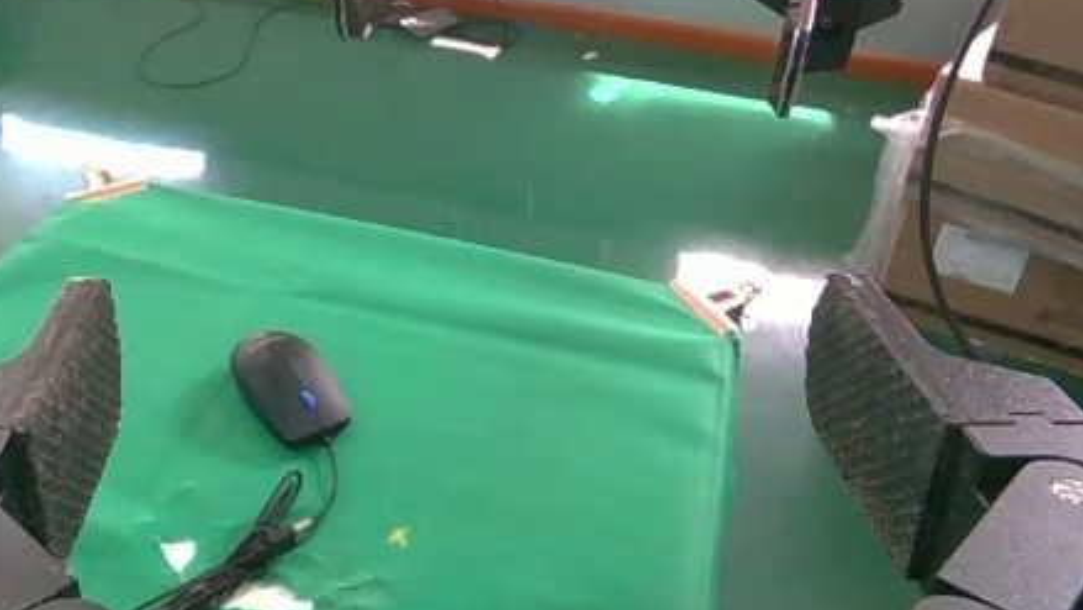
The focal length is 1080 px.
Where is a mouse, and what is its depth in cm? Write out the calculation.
Position in the image: (289, 384)
Endpoints: (252, 413), (326, 364)
Apparent span = sqrt((326 - 252)**2 + (413 - 364)**2) = 89 px
Actual span ~ 6.0 cm
Distance = focal length * actual span / apparent span = 1080 * 6.0 / 89 = 72.8 cm
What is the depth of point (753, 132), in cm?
272.6
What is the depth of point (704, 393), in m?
0.768
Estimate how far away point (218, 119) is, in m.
2.723
